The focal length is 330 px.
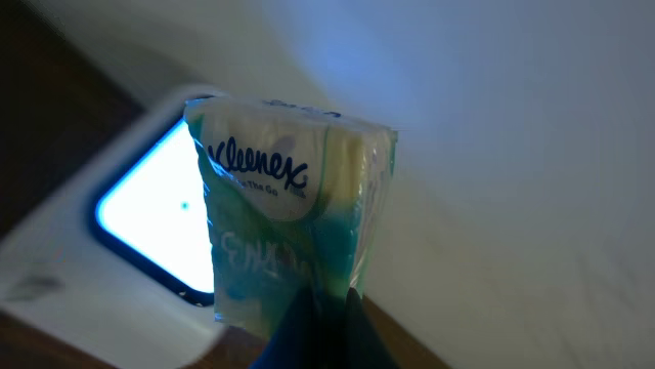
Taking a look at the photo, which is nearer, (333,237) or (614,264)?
(333,237)

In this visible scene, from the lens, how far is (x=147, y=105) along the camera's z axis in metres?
0.242

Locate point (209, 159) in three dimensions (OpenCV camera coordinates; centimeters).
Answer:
(-2.8, -0.6, 8.1)

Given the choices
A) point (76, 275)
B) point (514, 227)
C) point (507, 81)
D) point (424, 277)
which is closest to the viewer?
point (76, 275)

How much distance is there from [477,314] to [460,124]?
22.1 cm

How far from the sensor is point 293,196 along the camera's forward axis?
7.4cm

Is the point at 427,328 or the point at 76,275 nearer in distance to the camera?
the point at 76,275

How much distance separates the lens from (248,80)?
215mm

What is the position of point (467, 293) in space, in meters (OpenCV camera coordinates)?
(0.135, 0.104, 0.313)

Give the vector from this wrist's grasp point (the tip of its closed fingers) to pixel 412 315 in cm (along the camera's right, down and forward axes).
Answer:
(9.6, 10.8, 26.4)

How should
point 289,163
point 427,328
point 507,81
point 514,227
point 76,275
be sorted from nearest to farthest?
point 289,163 < point 76,275 < point 507,81 < point 514,227 < point 427,328

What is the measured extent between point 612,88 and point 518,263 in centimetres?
15.3

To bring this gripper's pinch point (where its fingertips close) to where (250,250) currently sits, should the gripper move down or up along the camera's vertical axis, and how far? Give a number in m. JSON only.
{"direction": "up", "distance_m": 0.017}

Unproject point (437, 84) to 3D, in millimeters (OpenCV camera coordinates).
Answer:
(65, -56, 189)

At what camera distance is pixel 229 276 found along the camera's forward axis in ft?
0.309

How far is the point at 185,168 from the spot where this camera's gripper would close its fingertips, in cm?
10.1

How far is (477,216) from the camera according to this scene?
9.76 inches

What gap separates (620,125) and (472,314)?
0.729 ft

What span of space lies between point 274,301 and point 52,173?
0.170 metres

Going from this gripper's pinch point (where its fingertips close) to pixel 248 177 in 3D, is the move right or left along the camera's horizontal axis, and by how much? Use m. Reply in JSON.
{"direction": "left", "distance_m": 0.017}

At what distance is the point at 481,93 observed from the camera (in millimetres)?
187

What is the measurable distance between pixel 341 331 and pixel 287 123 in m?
0.048

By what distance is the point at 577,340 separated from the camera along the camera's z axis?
32.2 cm

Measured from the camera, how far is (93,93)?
0.216 m

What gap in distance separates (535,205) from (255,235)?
21.9cm

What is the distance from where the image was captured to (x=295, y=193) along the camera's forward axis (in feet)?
0.240

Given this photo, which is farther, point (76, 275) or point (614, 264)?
point (614, 264)
